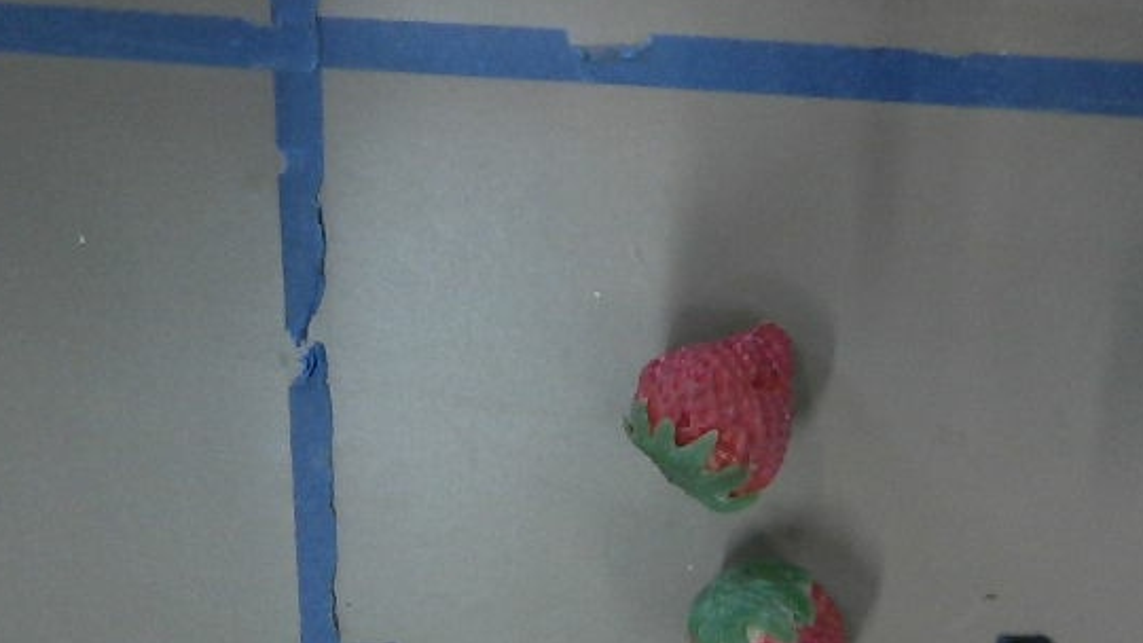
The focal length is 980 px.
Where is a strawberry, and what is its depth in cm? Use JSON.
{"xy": [710, 415], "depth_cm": 17.8}
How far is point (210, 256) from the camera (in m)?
0.209
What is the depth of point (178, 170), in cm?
20.4
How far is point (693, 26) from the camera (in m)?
0.184
